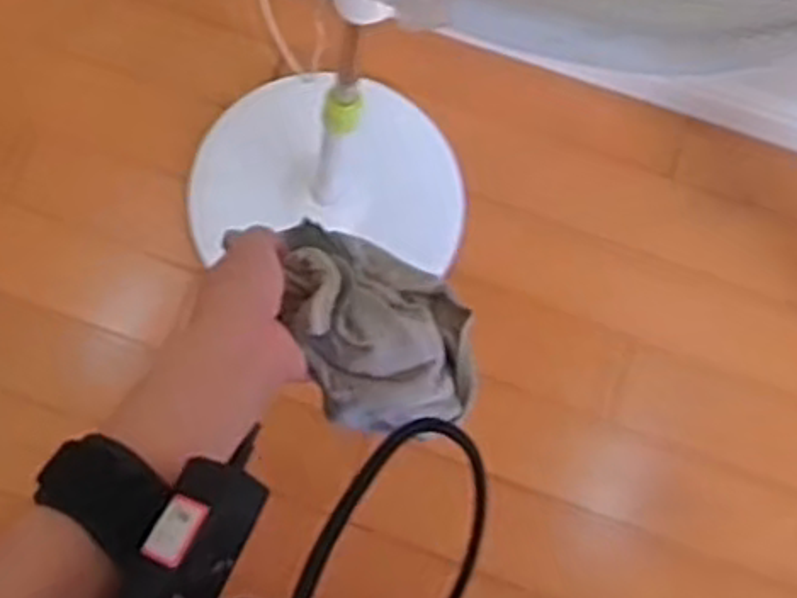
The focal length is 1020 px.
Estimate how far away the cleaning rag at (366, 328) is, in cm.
54.2
